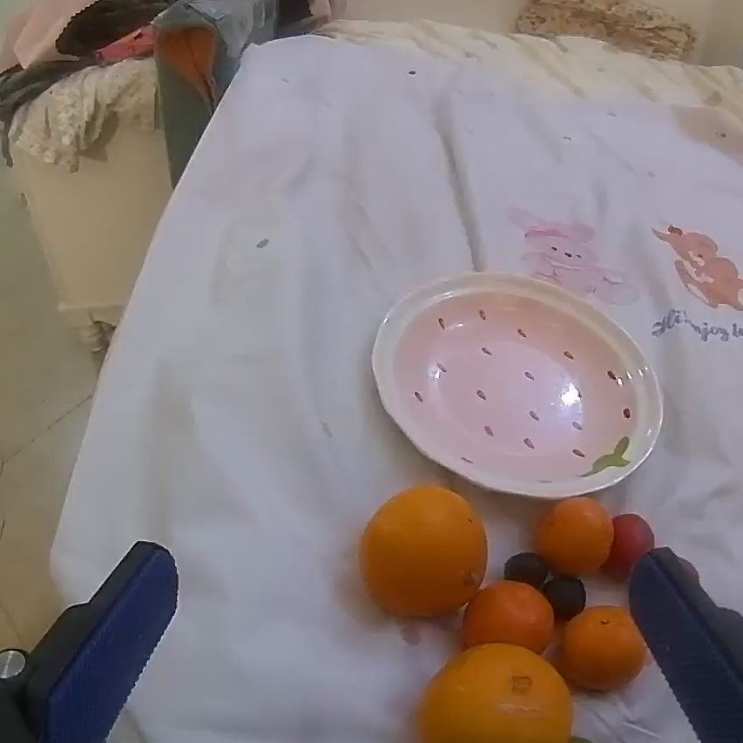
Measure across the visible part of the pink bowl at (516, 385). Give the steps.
True size ≈ 19.6 cm
Edge pixels: (386, 317), (648, 453)
Size in pixels = √((648 - 386)² + (453 - 317)²) = 295 px
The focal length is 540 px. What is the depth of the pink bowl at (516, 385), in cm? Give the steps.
Depth = focal length · true size / size in pixels = 540 · 19.6 / 295 = 35.9 cm
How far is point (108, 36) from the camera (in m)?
0.590
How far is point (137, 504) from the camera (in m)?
0.275
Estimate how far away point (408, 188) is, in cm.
51.9
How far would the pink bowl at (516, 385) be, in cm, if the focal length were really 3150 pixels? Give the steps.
Depth = focal length · true size / size in pixels = 3150 · 19.6 / 295 = 209.3 cm
